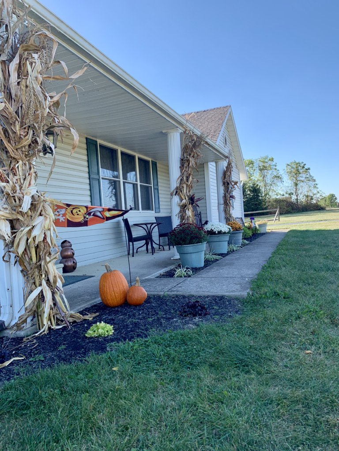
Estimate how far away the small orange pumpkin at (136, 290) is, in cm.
310.2
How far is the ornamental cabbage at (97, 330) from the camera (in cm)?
240.4
